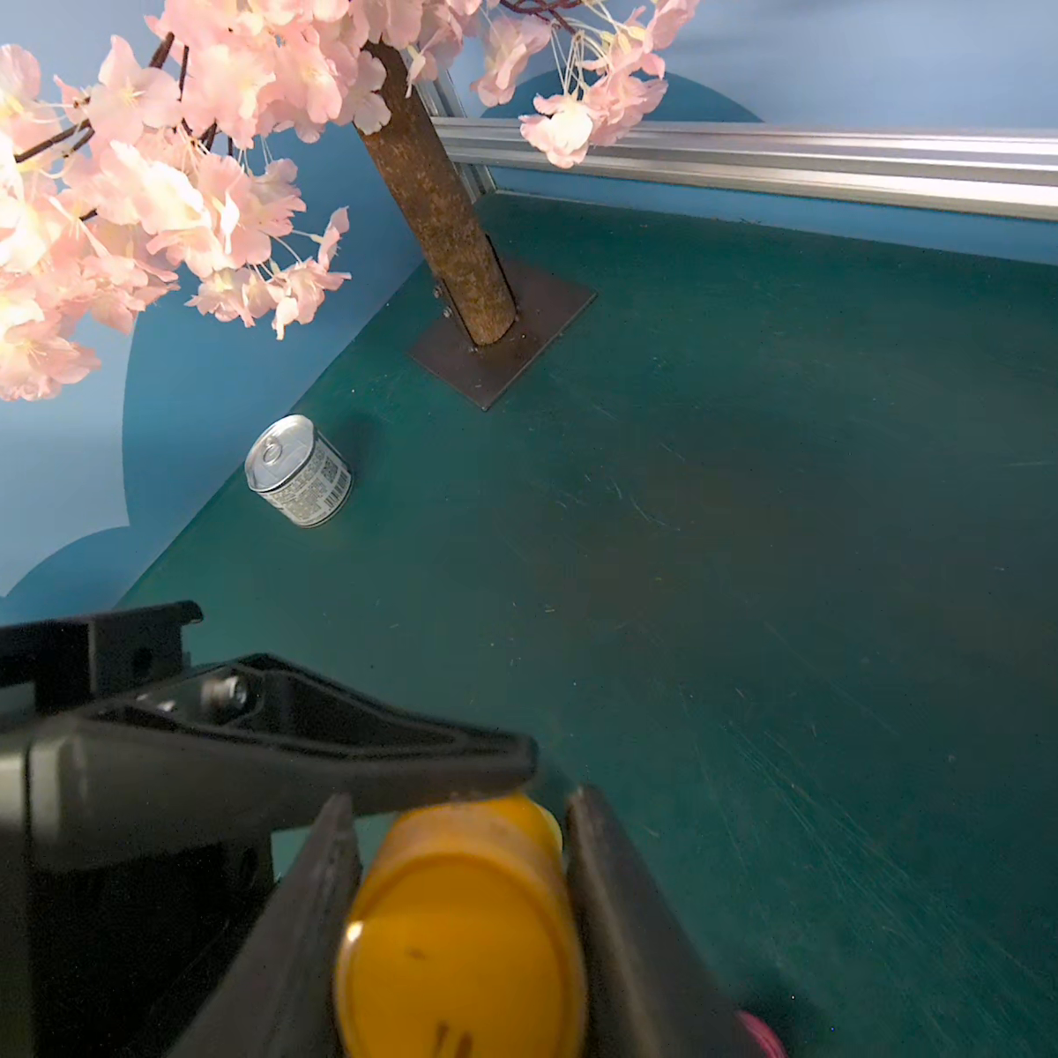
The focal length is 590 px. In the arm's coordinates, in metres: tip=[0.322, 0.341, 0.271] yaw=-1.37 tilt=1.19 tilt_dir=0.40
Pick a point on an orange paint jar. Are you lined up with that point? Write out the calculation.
Orange paint jar: pixel (465, 925)
Going straight down, the gripper lands at: (693, 951)
Offset right in the picture ≈ 0.010 m (measured in the arm's xy plane; from this camera angle, the point appears left of the landing spot)
Offset up in the picture ≈ -0.013 m (measured in the arm's xy plane; from this camera angle, the point appears above the landing spot)
Picture right, in the arm's axes = (cos(yaw), sin(yaw)) = (cos(-1.37), sin(-1.37)) = (0.199, -0.980)
Picture up, in the arm's axes = (-sin(yaw), cos(yaw)) = (0.980, 0.199)
Move = offset right · picture right + offset up · picture up = 0.010 · (0.199, -0.980) + (-0.013) · (0.980, 0.199) = (-0.011, -0.012) m
New position = tip + move = (0.322, 0.341) + (-0.011, -0.012) = (0.311, 0.329) m
Distance to move = √((-0.011)² + (-0.012)²) = 0.016 m
Lined up (within 0.02 m)? 0.016 < 0.02, so yes
